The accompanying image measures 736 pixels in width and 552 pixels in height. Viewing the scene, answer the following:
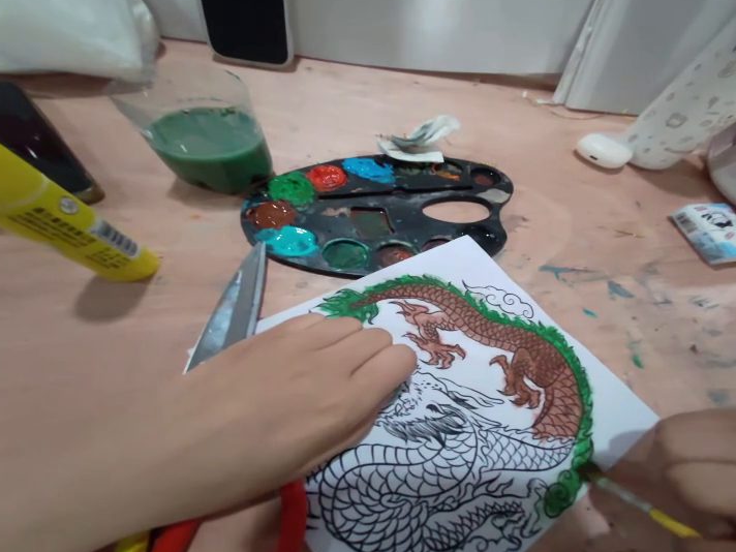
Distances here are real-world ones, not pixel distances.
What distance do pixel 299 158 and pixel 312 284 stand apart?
0.151 meters

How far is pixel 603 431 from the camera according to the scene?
172 millimetres

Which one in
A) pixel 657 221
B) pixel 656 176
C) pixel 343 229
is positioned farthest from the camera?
pixel 656 176

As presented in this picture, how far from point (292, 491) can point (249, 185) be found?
24.6cm

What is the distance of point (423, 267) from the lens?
0.731 feet

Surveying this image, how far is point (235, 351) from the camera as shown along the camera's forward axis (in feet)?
0.517

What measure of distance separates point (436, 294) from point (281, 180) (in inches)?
6.37

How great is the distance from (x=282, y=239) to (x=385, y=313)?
96 mm

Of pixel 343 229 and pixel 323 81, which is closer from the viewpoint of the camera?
pixel 343 229

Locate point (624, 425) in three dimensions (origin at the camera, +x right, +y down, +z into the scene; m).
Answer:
(0.154, 0.120, 0.173)

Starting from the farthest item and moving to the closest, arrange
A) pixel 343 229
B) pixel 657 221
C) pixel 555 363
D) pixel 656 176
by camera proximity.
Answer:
pixel 656 176 → pixel 657 221 → pixel 343 229 → pixel 555 363

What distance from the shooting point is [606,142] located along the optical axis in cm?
29.5

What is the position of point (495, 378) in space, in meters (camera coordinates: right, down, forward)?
(0.077, 0.083, 0.187)

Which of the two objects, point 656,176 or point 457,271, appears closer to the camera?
point 457,271

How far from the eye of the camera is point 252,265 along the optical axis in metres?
0.215

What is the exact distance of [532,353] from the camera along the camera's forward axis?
0.646ft

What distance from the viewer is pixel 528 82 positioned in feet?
1.249

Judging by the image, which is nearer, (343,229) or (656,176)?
(343,229)

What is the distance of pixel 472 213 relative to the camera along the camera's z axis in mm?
261

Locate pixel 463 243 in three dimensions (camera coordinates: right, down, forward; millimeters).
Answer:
(71, -32, 234)

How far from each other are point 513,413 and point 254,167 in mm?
271

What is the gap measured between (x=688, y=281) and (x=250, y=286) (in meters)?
0.338

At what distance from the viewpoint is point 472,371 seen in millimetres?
190
